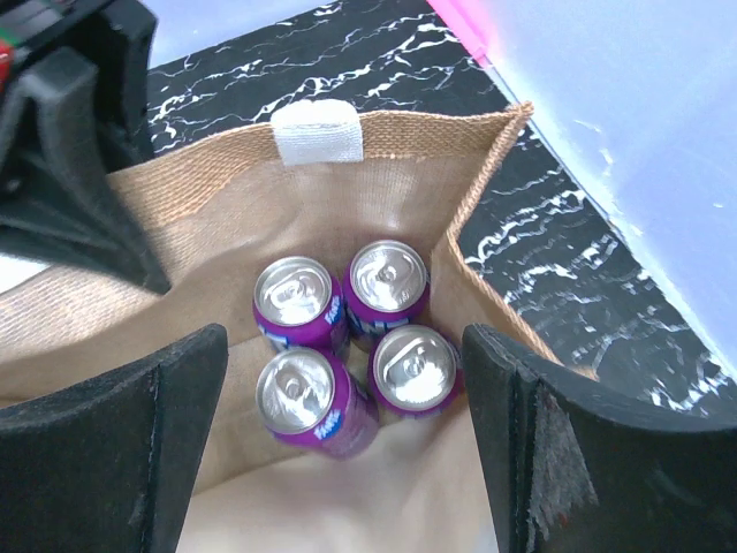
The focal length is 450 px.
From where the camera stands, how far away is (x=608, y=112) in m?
0.440

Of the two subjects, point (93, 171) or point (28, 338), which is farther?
point (28, 338)

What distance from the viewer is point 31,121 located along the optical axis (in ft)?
0.462

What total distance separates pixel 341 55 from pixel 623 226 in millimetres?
376

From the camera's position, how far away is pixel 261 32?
1.818 ft

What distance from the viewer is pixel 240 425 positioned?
38.9 centimetres

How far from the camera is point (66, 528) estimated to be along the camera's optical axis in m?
0.067

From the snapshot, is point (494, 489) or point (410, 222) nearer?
point (494, 489)

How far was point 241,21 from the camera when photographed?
54.9 cm

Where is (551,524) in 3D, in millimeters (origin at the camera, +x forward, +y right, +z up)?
(86, 35, -47)

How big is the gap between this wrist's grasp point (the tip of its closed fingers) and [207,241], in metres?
0.133

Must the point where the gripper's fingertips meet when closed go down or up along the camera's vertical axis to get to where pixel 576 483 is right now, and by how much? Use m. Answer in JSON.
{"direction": "down", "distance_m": 0.018}

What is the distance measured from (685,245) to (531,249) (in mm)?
137

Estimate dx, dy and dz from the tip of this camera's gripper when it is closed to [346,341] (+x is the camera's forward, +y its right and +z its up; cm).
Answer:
(22.0, -1.1, -3.3)

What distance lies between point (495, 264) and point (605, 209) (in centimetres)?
14.0

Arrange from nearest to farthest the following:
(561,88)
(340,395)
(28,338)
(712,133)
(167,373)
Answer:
1. (167,373)
2. (28,338)
3. (340,395)
4. (712,133)
5. (561,88)

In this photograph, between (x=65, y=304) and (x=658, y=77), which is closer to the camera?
(x=65, y=304)

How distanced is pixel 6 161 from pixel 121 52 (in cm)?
5.3

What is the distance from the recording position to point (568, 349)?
0.425 m

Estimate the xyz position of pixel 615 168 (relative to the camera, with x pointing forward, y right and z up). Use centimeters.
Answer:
(45.9, 25.1, 11.4)

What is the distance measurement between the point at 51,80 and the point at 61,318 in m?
0.137

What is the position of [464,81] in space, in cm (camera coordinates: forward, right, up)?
(53.6, 11.3, 23.7)

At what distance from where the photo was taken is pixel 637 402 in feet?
0.271

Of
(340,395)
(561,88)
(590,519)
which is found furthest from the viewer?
(561,88)

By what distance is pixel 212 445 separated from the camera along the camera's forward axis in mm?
382

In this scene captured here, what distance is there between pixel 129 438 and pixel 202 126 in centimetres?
48.7

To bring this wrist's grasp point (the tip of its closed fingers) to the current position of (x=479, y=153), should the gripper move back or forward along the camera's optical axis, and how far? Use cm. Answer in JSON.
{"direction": "forward", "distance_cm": 7.1}
